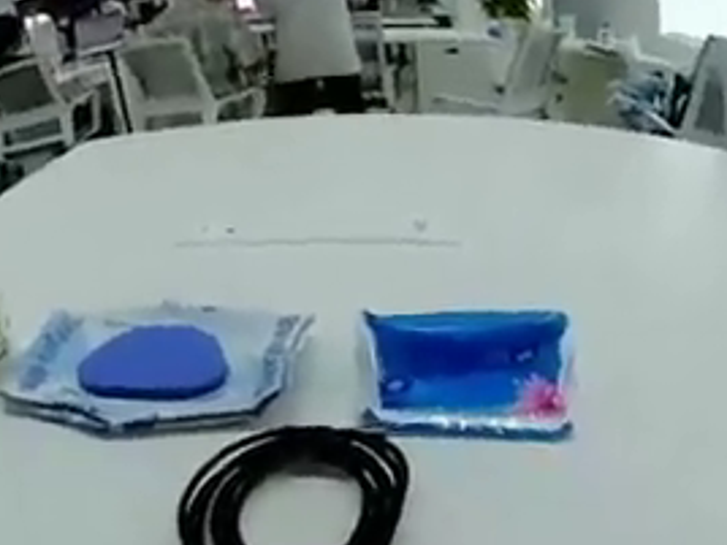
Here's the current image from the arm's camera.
> Need the camera-distance difference: pixel x=42, y=55 minus pixel x=619, y=402.
Options: 4.508 m | 2.111 m
2.111 m
> Camera-to-pixel x=644, y=500 range?
Options: 0.177 m | 0.271 m | 0.415 m | 0.116 m
0.271 m
> Who's closer to the camera, pixel x=448, y=370 or pixel x=161, y=101?
Options: pixel x=161, y=101 | pixel x=448, y=370
pixel x=448, y=370
> Estimate the distance that separates pixel x=619, y=402 and pixel x=12, y=475.
Options: 0.586 m | 0.387 m | 0.256 m
0.387 m
> Tell me the distance between pixel x=161, y=101 and pixel x=42, y=55.
Options: 1.062 m | 0.747 m
0.747 m
